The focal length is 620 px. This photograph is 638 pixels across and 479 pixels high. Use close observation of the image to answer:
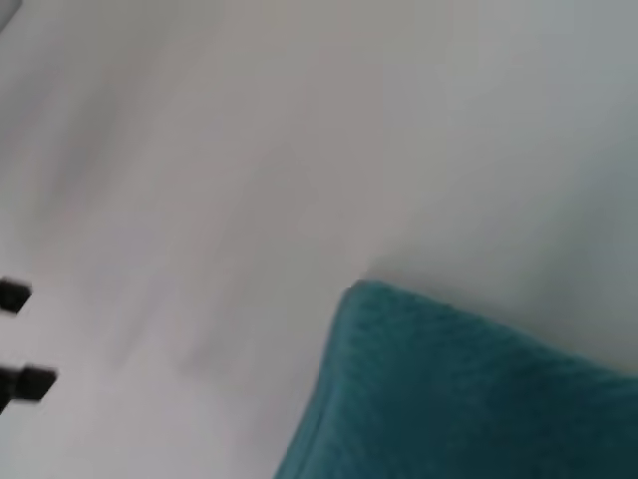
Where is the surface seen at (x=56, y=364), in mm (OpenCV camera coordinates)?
(-139, 73, 351)

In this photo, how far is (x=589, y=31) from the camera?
0.953 ft

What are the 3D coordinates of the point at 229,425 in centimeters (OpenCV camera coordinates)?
(-3.6, 9.4, 30.8)

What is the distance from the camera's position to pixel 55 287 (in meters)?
0.364

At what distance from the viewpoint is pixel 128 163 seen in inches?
14.45

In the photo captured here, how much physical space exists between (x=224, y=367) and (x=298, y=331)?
4.3cm

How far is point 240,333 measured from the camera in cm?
31.8

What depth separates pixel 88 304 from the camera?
35.4 centimetres

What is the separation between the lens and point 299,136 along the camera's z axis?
34.1 cm

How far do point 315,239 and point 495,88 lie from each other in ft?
0.381

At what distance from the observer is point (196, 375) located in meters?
0.320

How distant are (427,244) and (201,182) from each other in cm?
13.3

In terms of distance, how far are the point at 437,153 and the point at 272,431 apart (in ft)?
0.520

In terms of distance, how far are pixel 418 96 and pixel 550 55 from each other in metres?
0.065

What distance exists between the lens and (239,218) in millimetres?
342

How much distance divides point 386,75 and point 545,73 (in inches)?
3.12

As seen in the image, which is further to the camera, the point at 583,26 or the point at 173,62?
the point at 173,62

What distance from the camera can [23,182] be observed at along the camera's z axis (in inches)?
15.43

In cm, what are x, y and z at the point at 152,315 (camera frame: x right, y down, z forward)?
(-8.2, 4.4, 33.8)
